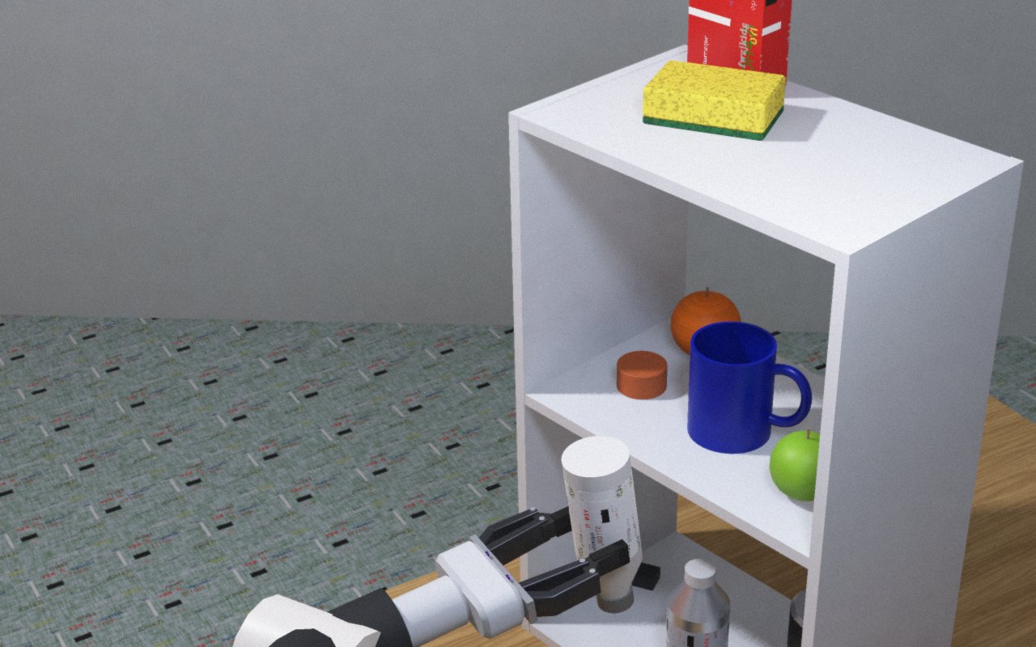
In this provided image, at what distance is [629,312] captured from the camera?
164.7 cm

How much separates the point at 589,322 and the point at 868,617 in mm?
389

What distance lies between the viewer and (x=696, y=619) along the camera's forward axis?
1.581 m

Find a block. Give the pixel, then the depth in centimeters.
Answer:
(647, 577), 176.6 centimeters

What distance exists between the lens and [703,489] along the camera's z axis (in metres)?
1.442

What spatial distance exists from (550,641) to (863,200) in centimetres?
65.1

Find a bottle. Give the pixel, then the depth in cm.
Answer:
(604, 511), 124.6 cm

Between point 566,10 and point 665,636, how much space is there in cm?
206.9

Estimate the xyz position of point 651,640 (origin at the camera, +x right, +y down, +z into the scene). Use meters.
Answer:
(0.138, 0.329, 1.703)

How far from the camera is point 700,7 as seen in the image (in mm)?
1464

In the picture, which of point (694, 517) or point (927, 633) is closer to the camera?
point (927, 633)

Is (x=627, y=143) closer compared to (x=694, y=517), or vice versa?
(x=627, y=143)

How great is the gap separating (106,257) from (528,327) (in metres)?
2.579

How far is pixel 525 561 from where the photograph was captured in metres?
1.688

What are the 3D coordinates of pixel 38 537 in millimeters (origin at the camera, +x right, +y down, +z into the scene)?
(-954, 426, 3263)

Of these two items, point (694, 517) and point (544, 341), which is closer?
point (544, 341)

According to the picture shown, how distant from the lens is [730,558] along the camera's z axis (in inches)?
72.18

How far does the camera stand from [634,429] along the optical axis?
152.4 centimetres

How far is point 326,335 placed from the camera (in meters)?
3.913
